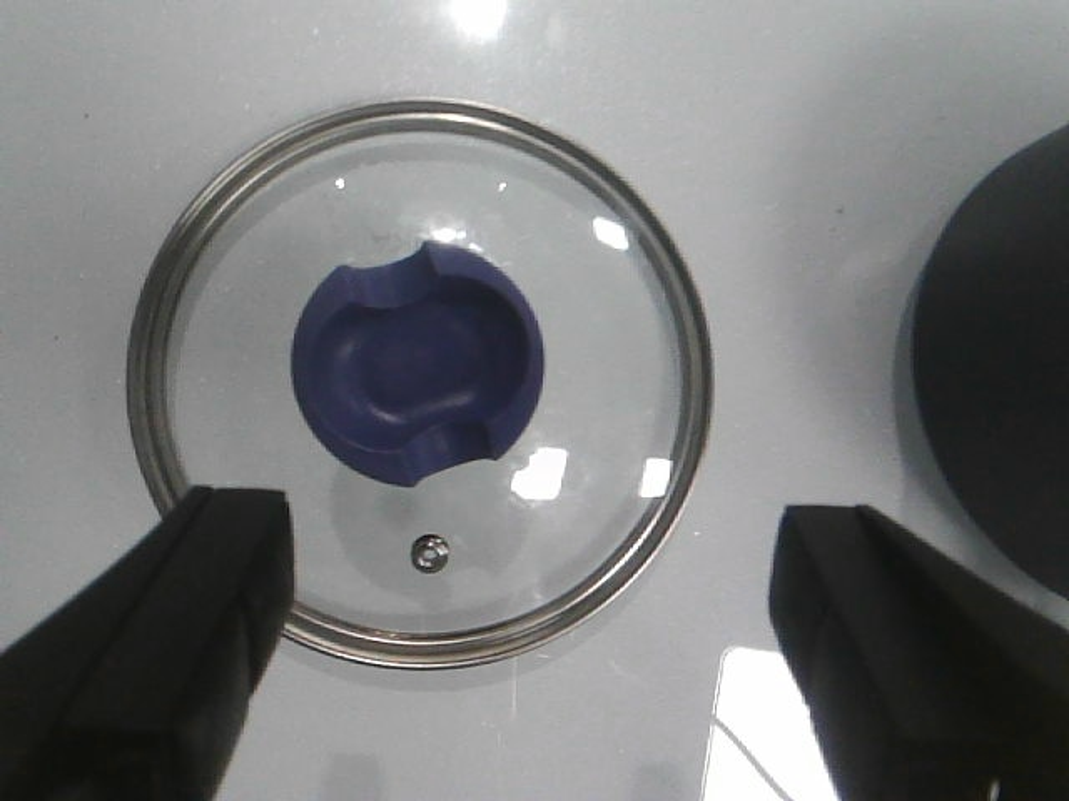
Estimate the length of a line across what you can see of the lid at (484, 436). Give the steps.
True size ≈ 17.8 cm
Opposite edges: (220, 176), (630, 580)
Size in the image = sqrt((630 - 220)^2 + (580 - 176)^2) = 576 px
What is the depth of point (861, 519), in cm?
10.1
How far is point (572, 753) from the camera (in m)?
0.251
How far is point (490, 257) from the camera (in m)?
0.263
